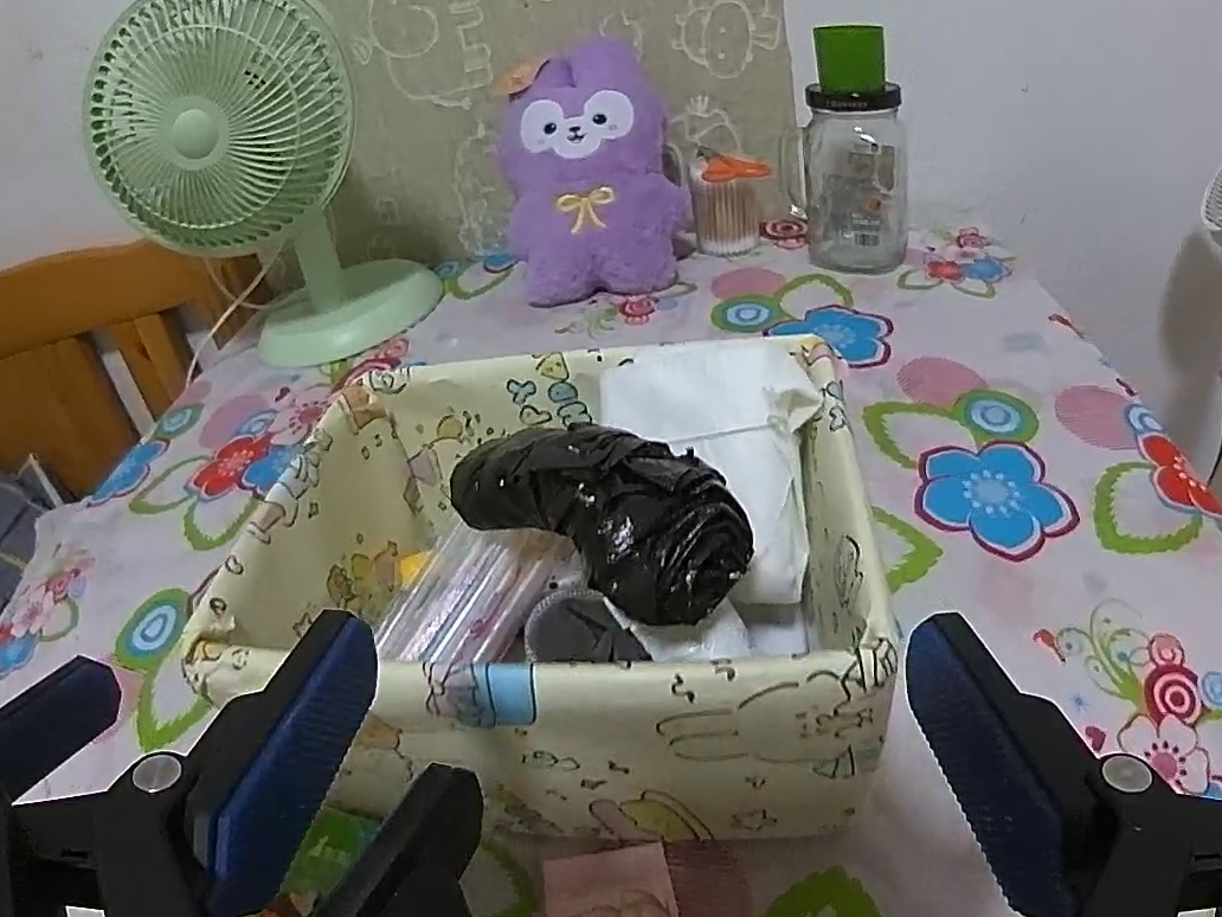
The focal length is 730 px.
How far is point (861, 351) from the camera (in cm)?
45.0
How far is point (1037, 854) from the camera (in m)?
0.07
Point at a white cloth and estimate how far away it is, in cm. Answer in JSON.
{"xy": [734, 404], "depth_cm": 24.2}
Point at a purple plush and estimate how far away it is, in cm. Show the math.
Position in the image: (583, 142)
Edges: (507, 180), (661, 159)
Size in the image = sqrt((661 - 507)^2 + (180 - 159)^2) = 155 px
Physical size ≈ 12.5 cm
Distance = focal length * physical size / size in the image = 730 * 12.5 / 155 = 58.9 cm
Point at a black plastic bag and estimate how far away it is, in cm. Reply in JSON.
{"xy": [655, 521], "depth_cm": 19.9}
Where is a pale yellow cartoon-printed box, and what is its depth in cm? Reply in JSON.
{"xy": [747, 746], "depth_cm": 16.7}
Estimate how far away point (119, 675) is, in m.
0.30
